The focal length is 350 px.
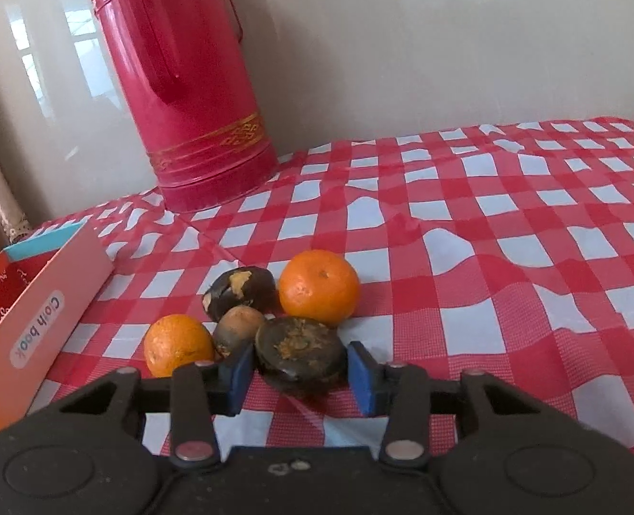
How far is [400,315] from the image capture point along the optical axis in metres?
0.184

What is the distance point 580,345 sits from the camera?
0.409 feet

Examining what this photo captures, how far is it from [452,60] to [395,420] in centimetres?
44.5

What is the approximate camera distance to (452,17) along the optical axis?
343 millimetres

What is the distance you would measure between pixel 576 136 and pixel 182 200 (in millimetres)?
469

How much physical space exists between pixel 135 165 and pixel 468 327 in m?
0.546

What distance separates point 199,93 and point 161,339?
25.6 centimetres

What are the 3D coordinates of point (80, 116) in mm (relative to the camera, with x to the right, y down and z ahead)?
(-399, -243, 475)

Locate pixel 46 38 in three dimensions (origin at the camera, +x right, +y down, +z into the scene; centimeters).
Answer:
(-45.8, -38.5, 39.0)

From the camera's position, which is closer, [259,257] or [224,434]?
[224,434]

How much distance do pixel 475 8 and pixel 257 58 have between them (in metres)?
0.290

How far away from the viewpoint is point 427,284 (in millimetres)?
198

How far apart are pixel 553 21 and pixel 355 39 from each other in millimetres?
276

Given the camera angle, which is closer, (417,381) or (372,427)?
(417,381)

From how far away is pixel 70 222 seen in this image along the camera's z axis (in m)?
0.495

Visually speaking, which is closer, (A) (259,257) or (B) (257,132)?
(A) (259,257)

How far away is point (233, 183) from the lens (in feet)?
1.197

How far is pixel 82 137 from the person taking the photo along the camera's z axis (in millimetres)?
497

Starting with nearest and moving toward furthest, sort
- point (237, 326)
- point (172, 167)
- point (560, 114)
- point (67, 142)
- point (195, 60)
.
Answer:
point (237, 326) < point (195, 60) < point (172, 167) < point (560, 114) < point (67, 142)

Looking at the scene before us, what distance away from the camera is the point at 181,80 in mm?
293

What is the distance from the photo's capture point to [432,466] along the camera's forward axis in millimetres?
53

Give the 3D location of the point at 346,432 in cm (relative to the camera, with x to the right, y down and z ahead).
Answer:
(1.3, 7.3, 13.6)

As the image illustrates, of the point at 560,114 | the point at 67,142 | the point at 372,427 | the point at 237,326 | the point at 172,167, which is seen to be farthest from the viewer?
the point at 67,142
